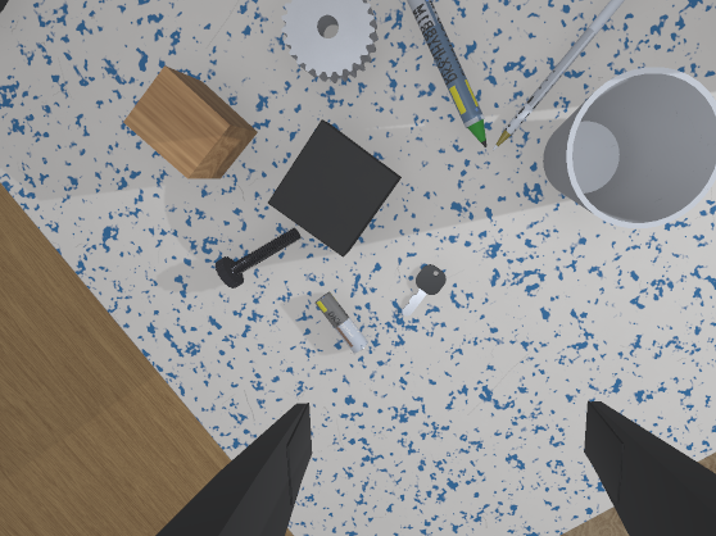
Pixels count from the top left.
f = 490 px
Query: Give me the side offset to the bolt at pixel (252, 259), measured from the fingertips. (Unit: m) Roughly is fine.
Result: Left 0.13m
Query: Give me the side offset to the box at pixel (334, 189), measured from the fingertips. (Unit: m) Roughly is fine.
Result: Left 0.07m
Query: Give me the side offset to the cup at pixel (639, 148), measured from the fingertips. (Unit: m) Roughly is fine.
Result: Right 0.14m
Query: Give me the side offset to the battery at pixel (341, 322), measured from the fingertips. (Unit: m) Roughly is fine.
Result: Left 0.07m
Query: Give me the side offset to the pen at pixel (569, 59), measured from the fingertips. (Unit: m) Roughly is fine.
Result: Right 0.09m
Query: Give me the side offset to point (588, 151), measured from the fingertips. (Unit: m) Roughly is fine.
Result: Right 0.11m
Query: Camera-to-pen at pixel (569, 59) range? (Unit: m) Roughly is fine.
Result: 0.33m
